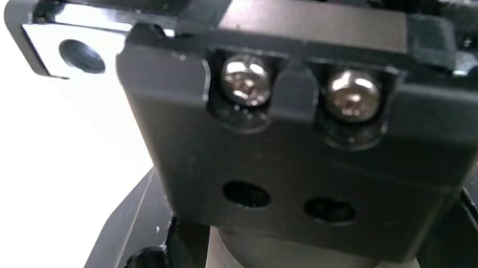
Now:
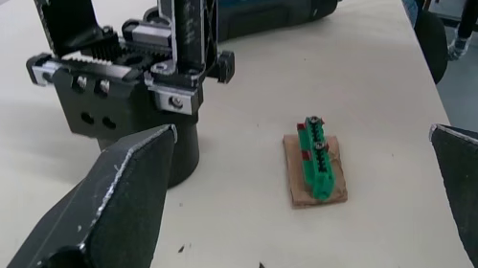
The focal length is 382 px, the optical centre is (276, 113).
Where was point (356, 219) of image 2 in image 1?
out of view
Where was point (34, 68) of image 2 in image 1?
[30, 30]
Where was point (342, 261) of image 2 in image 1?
out of view
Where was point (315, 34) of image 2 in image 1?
out of view
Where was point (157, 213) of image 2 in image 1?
on the gripper
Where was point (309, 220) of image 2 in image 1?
out of view
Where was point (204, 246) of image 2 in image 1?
out of view
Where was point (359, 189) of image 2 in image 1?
out of view
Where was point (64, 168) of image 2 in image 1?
hidden
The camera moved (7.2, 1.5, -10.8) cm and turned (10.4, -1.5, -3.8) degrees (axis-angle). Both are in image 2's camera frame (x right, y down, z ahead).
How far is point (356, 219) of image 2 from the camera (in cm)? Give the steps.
Same point in image 1: out of view, so can't triangulate
Depth ≈ 17.7 cm
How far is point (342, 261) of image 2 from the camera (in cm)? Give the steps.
Same point in image 1: out of view, so can't triangulate
Depth ≈ 15.9 cm
